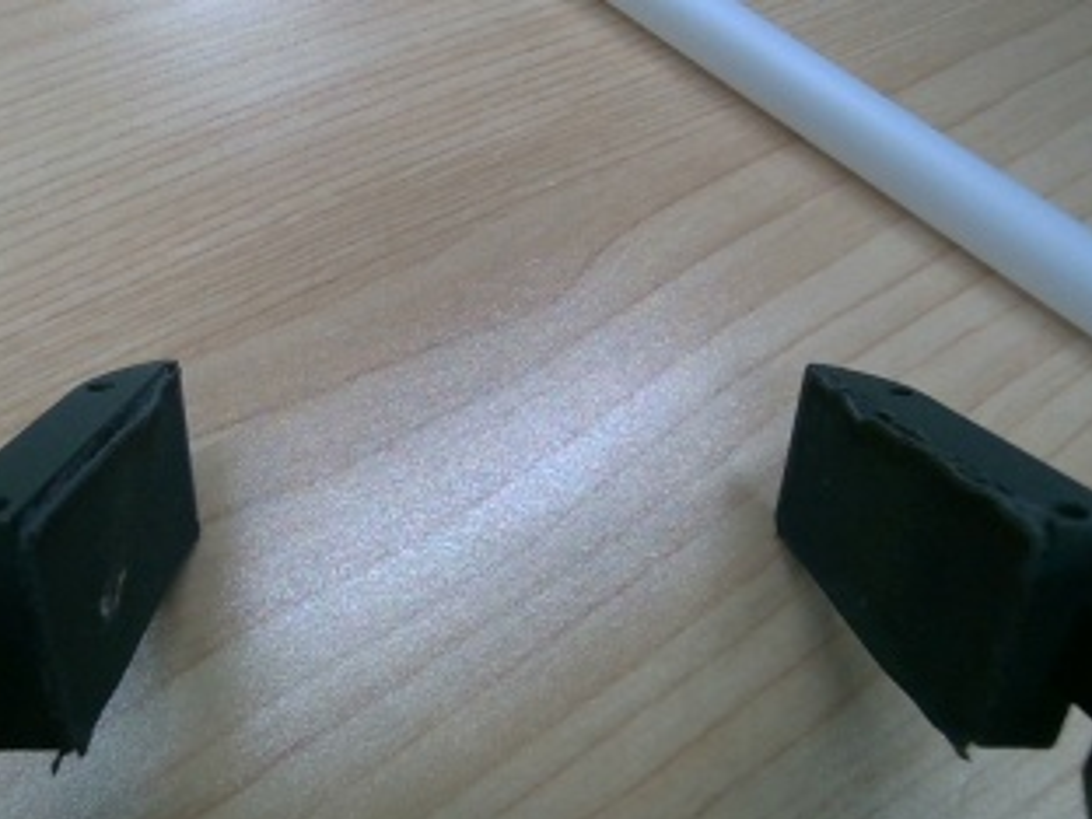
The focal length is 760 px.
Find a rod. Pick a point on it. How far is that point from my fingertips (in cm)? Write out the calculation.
Where the fingertips would meet: pixel (474, 387), depth ~ 10.8 cm
Rod: pixel (925, 173), depth ~ 12.3 cm
Forward = object depth - fingertip depth = 12.3 - 10.8 = 1.5 cm
Right of the fingertips ~ 7.5 cm
Down from the fingertips ~ -3.6 cm
Straight-line distance = sqrt(forward**2 + right**2 + down**2) = sqrt(1.5**2 + 7.5**2 + (-3.6)**2) = 8.5 cm
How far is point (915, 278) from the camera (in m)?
0.120
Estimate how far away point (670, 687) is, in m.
0.094
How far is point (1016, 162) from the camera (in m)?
0.131
